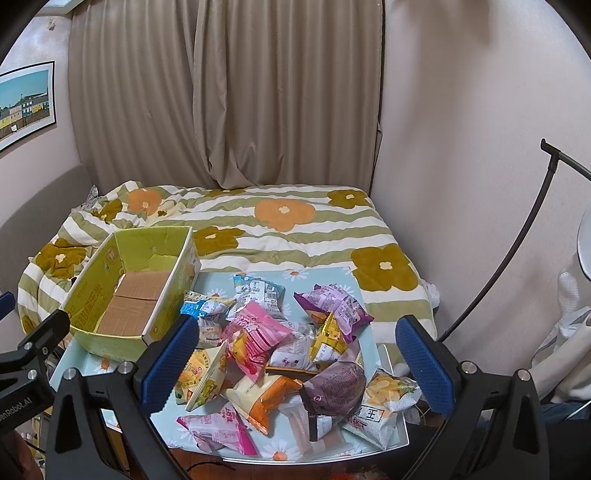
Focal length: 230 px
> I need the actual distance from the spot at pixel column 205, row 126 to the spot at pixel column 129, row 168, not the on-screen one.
0.68 m
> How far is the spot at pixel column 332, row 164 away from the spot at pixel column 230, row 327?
1.41 m
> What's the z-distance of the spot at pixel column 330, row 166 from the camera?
1.54 m
